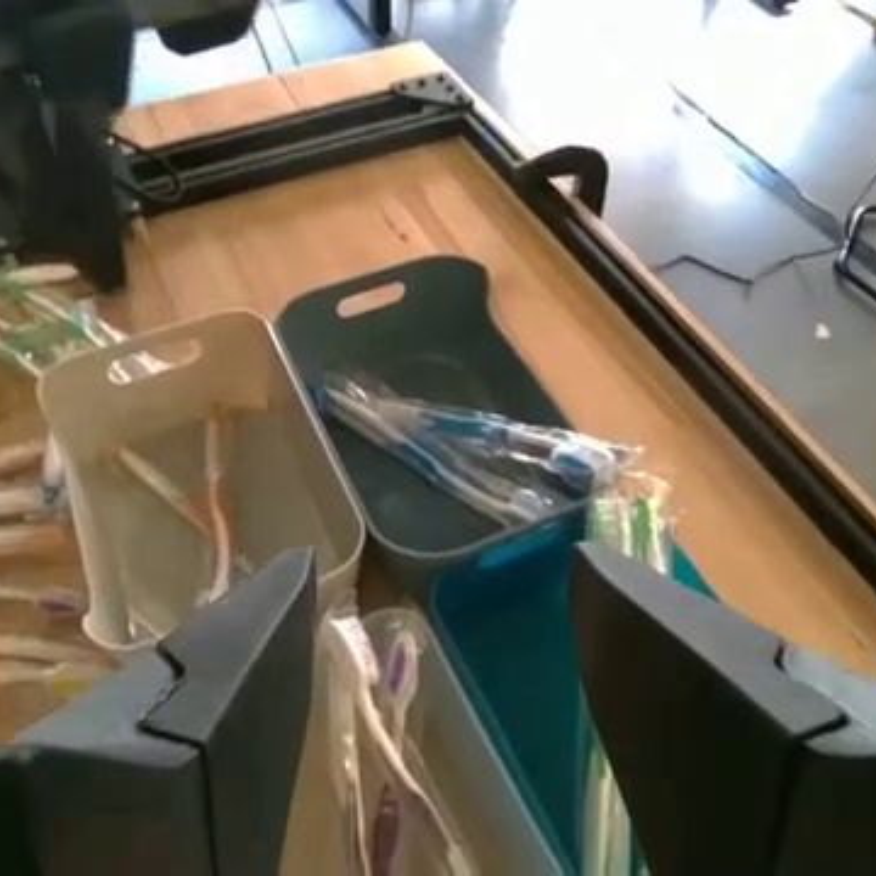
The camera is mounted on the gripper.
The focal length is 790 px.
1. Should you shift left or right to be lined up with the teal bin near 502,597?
right
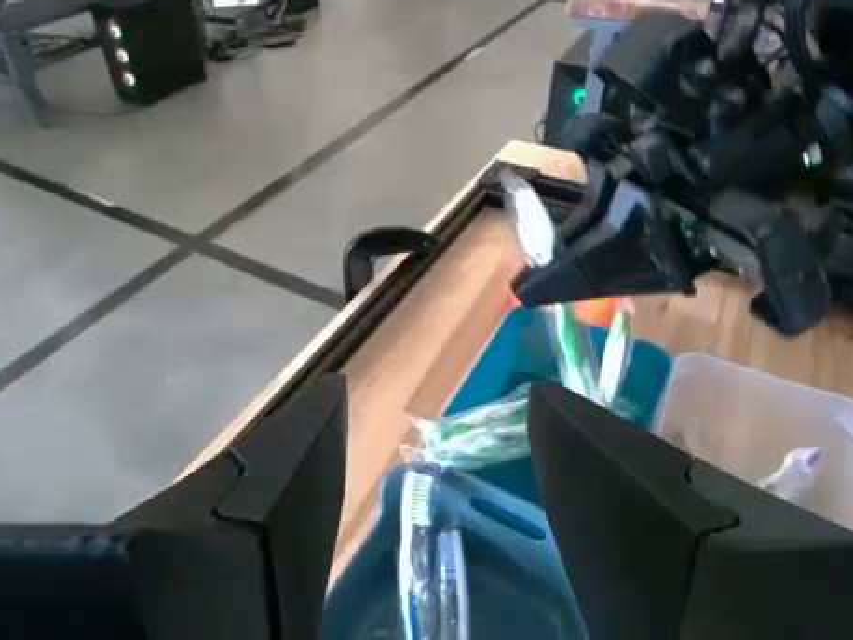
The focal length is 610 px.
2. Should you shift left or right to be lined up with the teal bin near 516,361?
right
